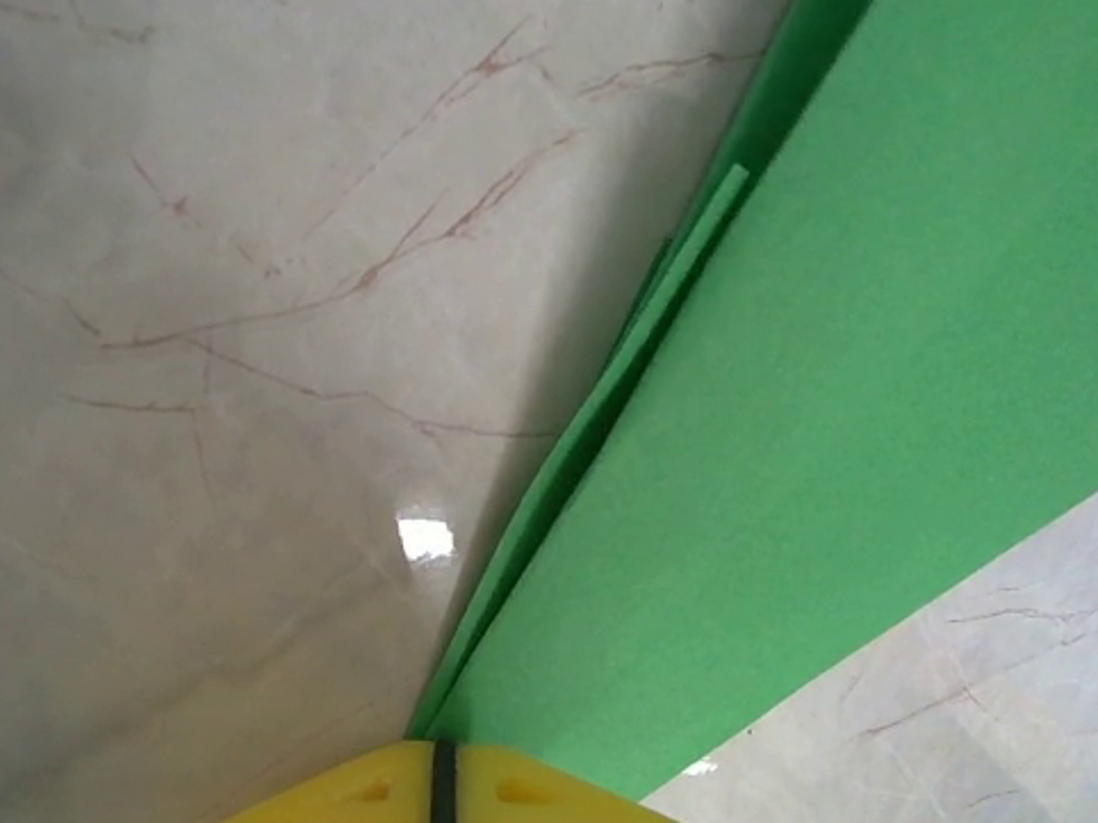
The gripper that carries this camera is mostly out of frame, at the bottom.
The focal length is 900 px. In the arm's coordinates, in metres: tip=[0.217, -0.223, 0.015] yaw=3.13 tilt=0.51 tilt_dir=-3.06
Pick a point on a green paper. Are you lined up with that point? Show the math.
Green paper: pixel (912, 361)
Spot straight below the gripper: (434, 783)
Error right in the image ≈ 0.065 m
Error up in the image ≈ 0.037 m
Image right, in the arm's axes = (cos(yaw), sin(yaw)) = (cos(3.13), sin(3.13)) = (-1.000, 0.012)
Image up, in the arm's axes = (-sin(yaw), cos(yaw)) = (-0.012, -1.000)
Move = error right × image right + error up × image up = 0.065 × (-1.000, 0.012) + 0.037 × (-0.012, -1.000) = (-0.065, -0.036) m
Target = tip + move = (0.217, -0.223) + (-0.065, -0.036) = (0.152, -0.259) m
Distance to move = √((-0.065)² + (-0.036)²) = 0.074 m
Lined up (within 0.02 m)? 0.074 ≥ 0.02, so no
